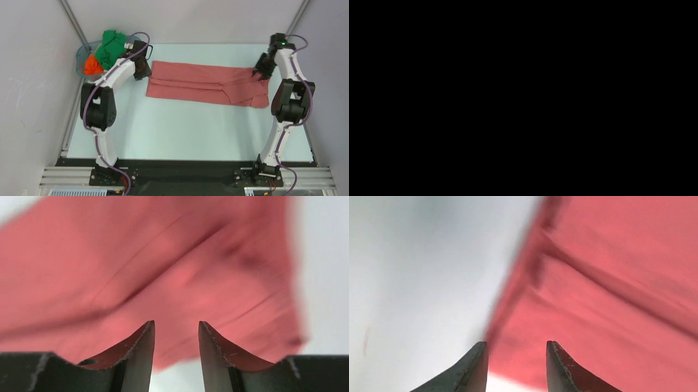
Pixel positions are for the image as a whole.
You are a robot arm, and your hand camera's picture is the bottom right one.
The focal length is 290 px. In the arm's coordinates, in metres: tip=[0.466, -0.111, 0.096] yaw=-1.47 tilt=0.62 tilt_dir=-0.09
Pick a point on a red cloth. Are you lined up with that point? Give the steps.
Red cloth: at (635, 275)
Where the gripper would land if lowered vertically: (502, 307)
Gap right in the picture ≈ 0.107 m
Gap up in the picture ≈ 0.023 m
Picture right, in the arm's axes = (cos(yaw), sin(yaw)) = (cos(-1.47), sin(-1.47)) = (0.101, -0.995)
Picture up, in the arm's axes = (-sin(yaw), cos(yaw)) = (0.995, 0.101)
Move = gap right * picture right + gap up * picture up = 0.107 * (0.101, -0.995) + 0.023 * (0.995, 0.101) = (0.034, -0.104) m
New position = tip + move = (0.466, -0.111) + (0.034, -0.104) = (0.500, -0.215) m
Length of the move = sqrt(0.034^2 + (-0.104)^2) = 0.109 m
Lined up (within 0.02 m)? 0.109 >= 0.02, so no
